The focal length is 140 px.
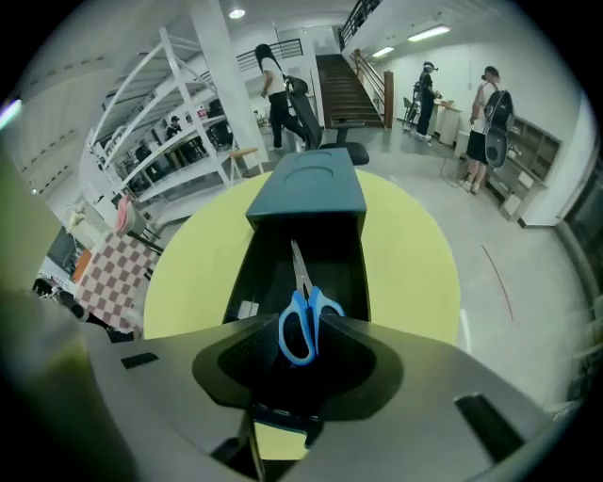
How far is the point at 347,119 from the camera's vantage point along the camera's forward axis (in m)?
1.036

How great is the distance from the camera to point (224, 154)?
1.187m

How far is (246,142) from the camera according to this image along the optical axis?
124.0cm

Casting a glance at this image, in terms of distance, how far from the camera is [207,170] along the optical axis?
106.0 centimetres

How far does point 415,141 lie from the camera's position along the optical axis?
1.673 metres

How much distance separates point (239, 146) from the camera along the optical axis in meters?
1.248

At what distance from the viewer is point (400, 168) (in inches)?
57.31

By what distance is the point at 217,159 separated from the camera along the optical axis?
1.004m

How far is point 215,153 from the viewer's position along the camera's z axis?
0.967 metres
